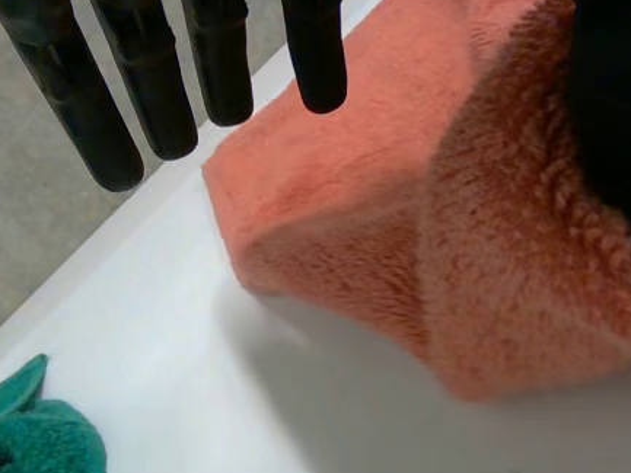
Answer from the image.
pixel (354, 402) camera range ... 14.6 cm
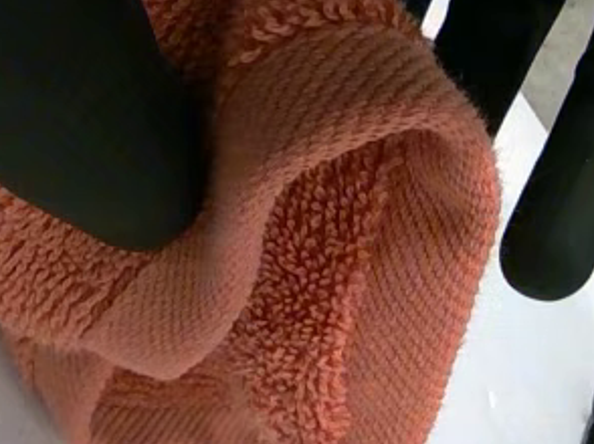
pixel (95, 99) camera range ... 7.8 cm
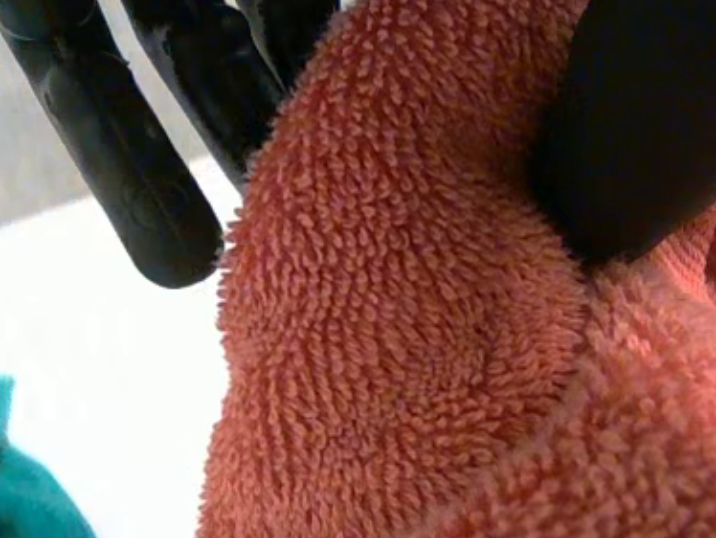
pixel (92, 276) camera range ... 52.8 cm
